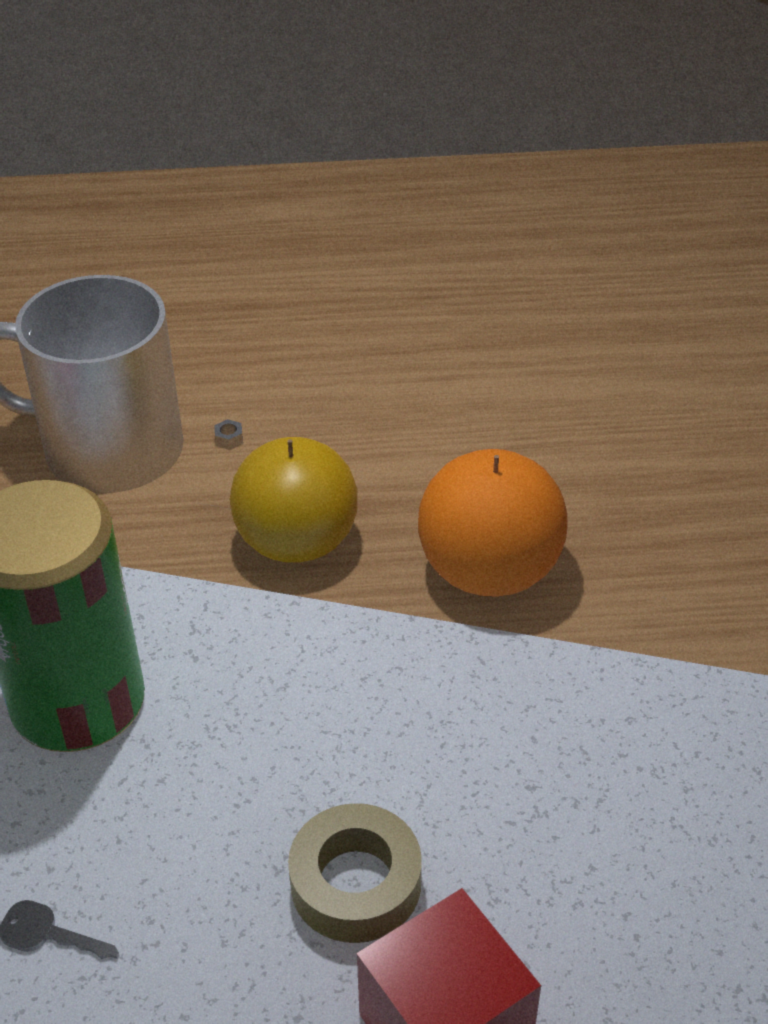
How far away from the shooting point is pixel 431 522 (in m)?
0.71

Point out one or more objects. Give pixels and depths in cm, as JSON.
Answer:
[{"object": "key", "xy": [44, 929], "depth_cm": 59.9}]

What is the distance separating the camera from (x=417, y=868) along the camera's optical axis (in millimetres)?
600

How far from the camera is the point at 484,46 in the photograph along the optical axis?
10.635 ft

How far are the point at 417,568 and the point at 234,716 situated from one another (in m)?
0.14

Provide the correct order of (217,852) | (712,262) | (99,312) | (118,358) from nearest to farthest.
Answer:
(217,852) → (118,358) → (99,312) → (712,262)

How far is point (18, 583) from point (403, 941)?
0.21 metres

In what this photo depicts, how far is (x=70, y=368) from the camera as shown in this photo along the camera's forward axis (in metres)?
0.74

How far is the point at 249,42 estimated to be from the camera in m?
3.27

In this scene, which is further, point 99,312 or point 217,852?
point 99,312

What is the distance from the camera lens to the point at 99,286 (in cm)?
79.5

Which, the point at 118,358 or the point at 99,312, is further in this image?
the point at 99,312

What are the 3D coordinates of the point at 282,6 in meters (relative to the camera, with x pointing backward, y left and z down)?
(-3.402, 0.246, -1.225)

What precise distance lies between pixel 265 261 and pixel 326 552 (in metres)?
0.30

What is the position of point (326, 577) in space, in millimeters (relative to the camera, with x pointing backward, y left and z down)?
(-751, 31, 35)

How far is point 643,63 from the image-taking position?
317.5 cm

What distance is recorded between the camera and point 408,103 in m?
3.05

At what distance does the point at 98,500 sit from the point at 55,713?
103mm
